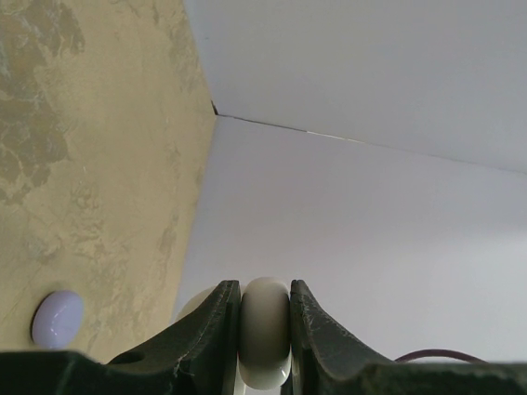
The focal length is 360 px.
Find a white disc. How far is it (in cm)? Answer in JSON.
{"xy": [263, 341], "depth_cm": 13.6}
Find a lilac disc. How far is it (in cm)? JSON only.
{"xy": [59, 316], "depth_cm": 29.0}
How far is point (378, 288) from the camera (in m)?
0.806
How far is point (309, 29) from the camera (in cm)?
52.7
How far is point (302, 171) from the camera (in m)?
0.840
